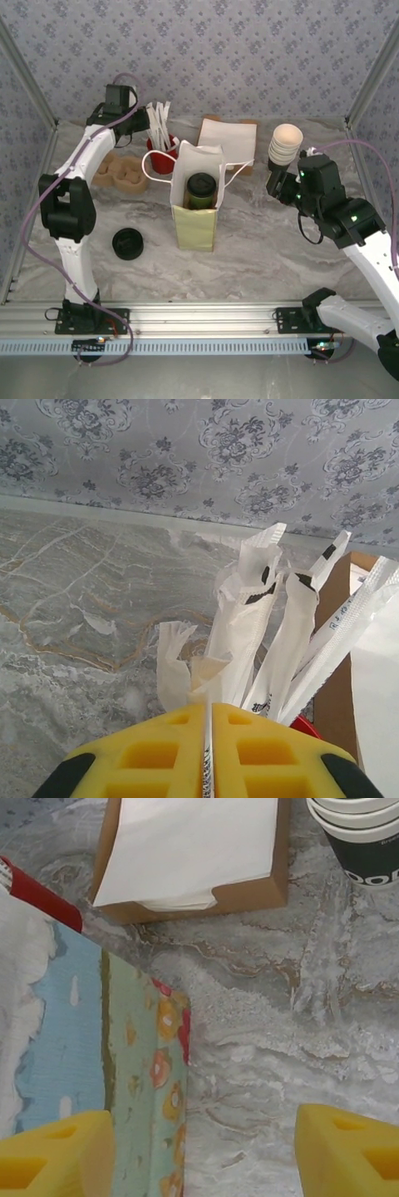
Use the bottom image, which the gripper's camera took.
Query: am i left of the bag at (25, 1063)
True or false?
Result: false
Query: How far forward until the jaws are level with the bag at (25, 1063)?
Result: 11.4cm
